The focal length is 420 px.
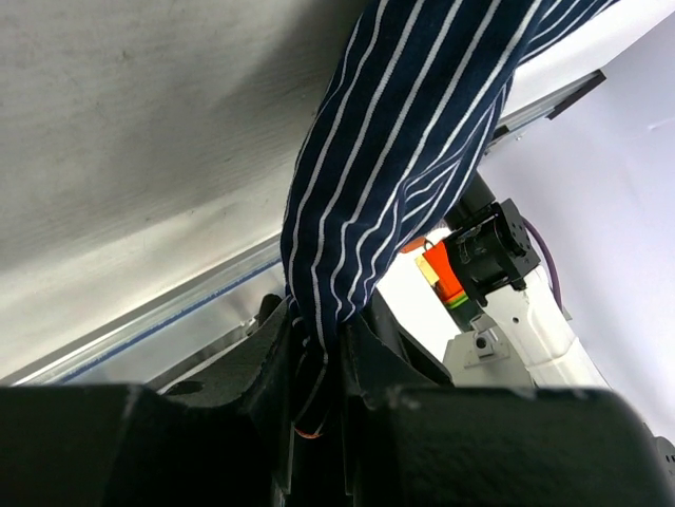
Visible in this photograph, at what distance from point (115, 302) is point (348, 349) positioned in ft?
0.523

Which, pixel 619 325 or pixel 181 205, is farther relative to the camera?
pixel 619 325

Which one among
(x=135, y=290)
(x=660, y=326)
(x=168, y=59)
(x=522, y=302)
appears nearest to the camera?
(x=168, y=59)

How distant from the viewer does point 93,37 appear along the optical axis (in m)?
0.068

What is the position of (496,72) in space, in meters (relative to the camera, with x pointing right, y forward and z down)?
(0.035, 0.090, -0.041)

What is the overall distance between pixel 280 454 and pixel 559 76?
0.428m

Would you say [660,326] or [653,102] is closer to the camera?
[653,102]

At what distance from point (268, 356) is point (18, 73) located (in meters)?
0.068

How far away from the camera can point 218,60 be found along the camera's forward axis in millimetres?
91

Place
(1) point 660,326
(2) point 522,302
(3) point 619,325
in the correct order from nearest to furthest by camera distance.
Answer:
(2) point 522,302 < (1) point 660,326 < (3) point 619,325

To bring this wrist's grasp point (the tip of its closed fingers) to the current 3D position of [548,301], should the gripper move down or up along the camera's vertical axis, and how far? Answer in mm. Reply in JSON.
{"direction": "down", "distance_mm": 28}

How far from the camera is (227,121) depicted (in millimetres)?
116

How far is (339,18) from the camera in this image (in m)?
0.103

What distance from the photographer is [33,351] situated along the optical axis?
0.656 ft

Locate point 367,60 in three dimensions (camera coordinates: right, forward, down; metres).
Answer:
(0.007, 0.094, -0.045)

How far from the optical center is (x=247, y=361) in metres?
0.089

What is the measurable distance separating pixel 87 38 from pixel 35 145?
1.07 inches

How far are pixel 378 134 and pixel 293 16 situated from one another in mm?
32

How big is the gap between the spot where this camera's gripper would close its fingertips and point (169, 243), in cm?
7.5

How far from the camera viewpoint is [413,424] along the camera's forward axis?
31 mm

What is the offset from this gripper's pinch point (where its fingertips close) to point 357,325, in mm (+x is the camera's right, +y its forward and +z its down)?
(11, -36, 1)

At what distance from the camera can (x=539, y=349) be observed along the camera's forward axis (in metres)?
0.417

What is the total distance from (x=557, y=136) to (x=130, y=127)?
2.347ft

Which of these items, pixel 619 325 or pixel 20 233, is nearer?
pixel 20 233

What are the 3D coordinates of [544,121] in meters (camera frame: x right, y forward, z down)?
(0.338, 0.664, -0.220)

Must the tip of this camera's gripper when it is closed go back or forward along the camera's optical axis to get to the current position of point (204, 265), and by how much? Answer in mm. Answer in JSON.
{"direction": "forward", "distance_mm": 96}

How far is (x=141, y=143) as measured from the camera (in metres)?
0.102
